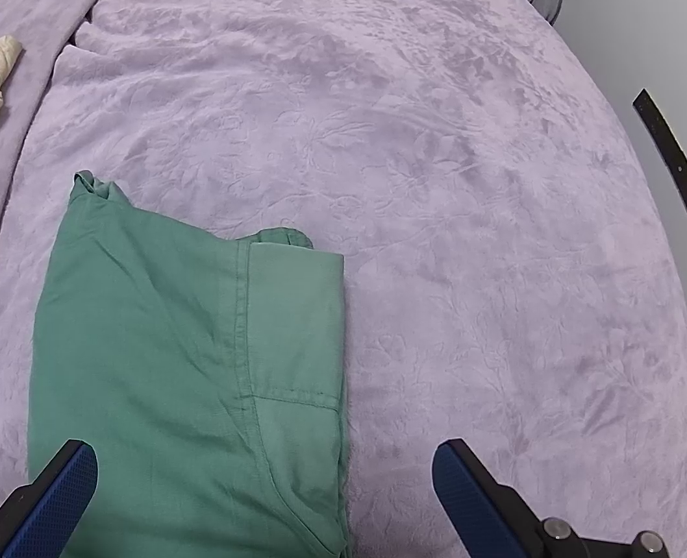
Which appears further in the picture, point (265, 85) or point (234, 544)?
point (265, 85)

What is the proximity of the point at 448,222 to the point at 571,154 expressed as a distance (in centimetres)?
19.6

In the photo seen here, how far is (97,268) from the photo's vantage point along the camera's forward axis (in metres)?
0.277

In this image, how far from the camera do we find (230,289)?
290 millimetres

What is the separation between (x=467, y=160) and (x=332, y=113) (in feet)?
0.490

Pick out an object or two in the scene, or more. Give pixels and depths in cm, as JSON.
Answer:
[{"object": "bed", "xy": [469, 212], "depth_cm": 38.1}]

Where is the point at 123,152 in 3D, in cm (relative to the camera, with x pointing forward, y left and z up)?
(38.0, 23.3, 14.9)

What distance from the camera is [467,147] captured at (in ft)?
1.331

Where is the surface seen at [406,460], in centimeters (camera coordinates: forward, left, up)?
(28.5, -5.3, -13.6)

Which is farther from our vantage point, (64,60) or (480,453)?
(64,60)

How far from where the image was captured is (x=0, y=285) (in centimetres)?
31.8

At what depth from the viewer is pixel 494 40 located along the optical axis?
0.479 metres

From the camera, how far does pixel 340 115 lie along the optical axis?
0.411m

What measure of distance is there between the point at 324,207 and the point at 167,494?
0.277 m

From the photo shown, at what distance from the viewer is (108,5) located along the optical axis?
1.649 feet

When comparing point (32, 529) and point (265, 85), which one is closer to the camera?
point (32, 529)

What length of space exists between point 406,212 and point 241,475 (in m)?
0.271

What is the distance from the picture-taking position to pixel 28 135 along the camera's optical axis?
0.384 m
